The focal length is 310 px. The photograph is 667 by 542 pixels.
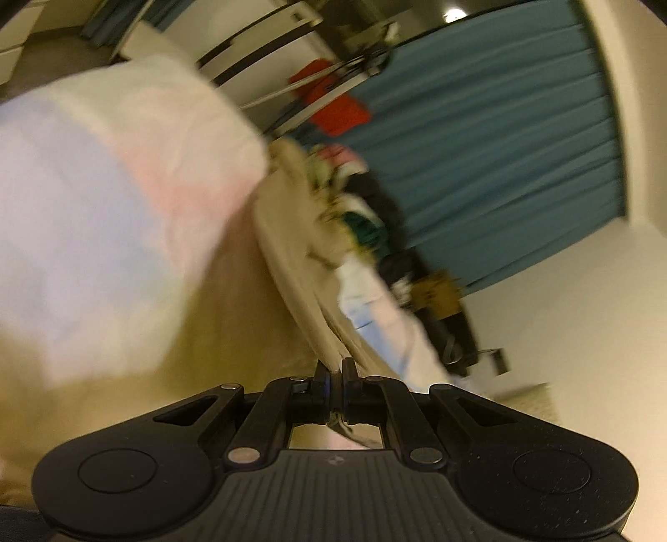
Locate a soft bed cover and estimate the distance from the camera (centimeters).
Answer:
[104, 200], 23.4 centimeters

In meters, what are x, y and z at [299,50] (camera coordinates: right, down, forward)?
(-0.185, -1.207, 1.209)

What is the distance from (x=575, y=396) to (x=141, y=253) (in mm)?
1929

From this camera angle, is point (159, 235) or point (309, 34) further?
point (309, 34)

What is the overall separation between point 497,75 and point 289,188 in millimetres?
1503

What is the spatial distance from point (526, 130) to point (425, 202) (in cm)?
80.4

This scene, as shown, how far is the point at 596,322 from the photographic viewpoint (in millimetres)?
1381

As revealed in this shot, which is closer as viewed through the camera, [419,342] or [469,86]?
[419,342]

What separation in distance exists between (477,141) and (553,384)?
4.788ft

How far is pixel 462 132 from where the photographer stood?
1.44 meters

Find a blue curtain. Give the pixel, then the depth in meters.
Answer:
[500, 146], 1.456 meters

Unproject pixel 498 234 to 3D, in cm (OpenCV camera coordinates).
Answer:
(109.6, -35.5, 183.3)

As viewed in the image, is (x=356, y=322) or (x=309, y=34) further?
(x=309, y=34)

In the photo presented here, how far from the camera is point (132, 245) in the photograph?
0.840 feet

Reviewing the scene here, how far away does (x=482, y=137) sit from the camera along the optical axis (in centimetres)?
144.1

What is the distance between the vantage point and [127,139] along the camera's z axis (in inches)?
10.68

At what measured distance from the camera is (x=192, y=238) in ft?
1.11

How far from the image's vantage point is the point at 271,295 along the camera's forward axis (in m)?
0.40

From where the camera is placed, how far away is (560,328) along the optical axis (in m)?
1.53
